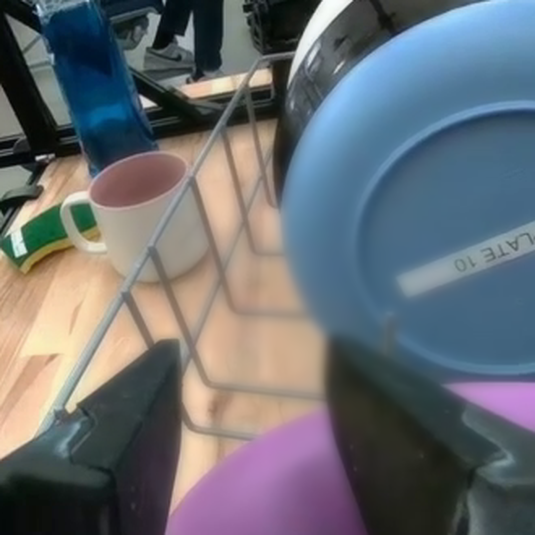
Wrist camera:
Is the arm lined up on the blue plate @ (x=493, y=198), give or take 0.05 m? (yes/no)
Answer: no
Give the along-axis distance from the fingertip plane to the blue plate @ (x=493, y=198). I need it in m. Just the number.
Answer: 0.112
